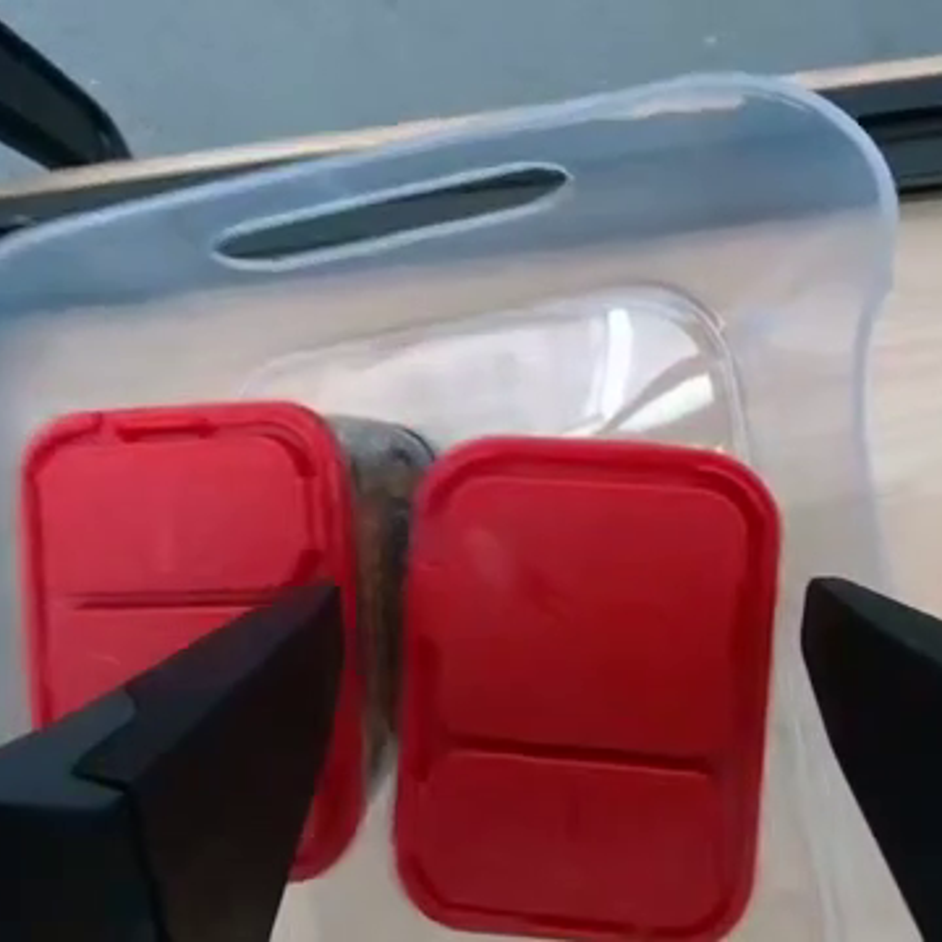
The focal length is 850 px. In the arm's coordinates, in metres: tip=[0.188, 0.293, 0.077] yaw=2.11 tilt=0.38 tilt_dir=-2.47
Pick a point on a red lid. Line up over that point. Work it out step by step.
Red lid: at (595, 545)
Spot straight below the gripper: (567, 627)
Offset right in the picture ≈ 0.003 m
Offset up in the picture ≈ 0.011 m
Picture right, in the arm's axes = (cos(yaw), sin(yaw)) = (cos(2.11), sin(2.11)) = (-0.513, 0.858)
Picture up, in the arm's axes = (-sin(yaw), cos(yaw)) = (-0.858, -0.513)
Move = offset right × picture right + offset up × picture up = 0.003 × (-0.513, 0.858) + 0.011 × (-0.858, -0.513) = (-0.011, -0.003) m
Target = tip + move = (0.188, 0.293) + (-0.011, -0.003) = (0.177, 0.290) m
Distance to move = √((-0.011)² + (-0.003)²) = 0.011 m
Lined up already (within 0.02 m)? 0.011 < 0.02, so yes
